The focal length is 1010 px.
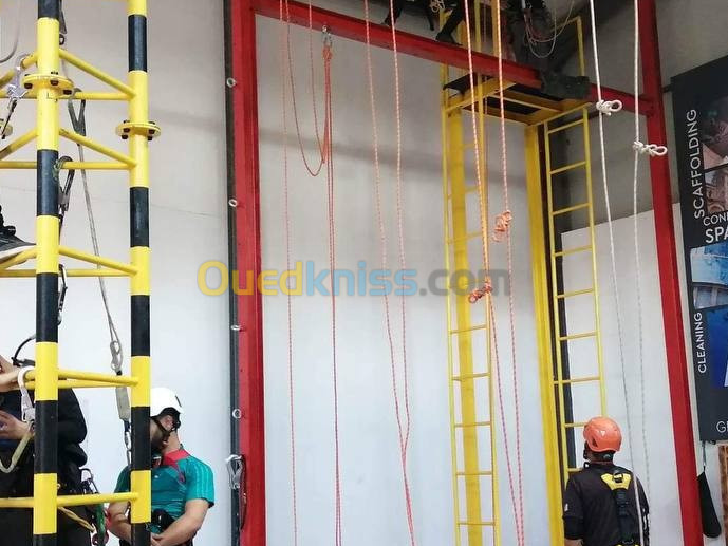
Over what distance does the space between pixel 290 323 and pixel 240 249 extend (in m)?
2.44

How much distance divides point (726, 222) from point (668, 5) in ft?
8.17

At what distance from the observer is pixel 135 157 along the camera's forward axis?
11.3ft

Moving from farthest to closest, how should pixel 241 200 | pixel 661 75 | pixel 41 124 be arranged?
pixel 661 75 → pixel 241 200 → pixel 41 124

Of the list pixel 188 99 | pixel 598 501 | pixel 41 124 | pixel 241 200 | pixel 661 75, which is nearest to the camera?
pixel 41 124

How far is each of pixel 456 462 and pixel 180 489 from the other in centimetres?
509

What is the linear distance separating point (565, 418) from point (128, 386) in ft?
25.9

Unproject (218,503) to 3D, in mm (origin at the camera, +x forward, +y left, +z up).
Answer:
(8205, 1189, -1878)

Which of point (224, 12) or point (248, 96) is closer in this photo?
point (248, 96)

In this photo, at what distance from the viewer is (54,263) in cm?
296

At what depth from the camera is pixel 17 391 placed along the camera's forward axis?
4620 mm

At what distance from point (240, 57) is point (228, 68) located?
2.10 m

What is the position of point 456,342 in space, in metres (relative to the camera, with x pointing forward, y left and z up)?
(10.23, -0.94, -0.71)

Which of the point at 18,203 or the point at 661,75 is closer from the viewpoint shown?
the point at 18,203

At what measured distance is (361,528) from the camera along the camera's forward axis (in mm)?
9159

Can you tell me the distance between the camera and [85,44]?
8.10m

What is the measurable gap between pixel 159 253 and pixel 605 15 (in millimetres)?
5617

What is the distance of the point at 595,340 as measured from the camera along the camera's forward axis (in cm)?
1050

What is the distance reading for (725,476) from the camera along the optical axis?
29.9 ft

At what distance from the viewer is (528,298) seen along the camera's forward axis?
10.7 meters

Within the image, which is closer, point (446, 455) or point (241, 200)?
point (241, 200)

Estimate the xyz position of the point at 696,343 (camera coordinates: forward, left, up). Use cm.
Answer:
(944, -310, -66)

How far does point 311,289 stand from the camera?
9206 mm
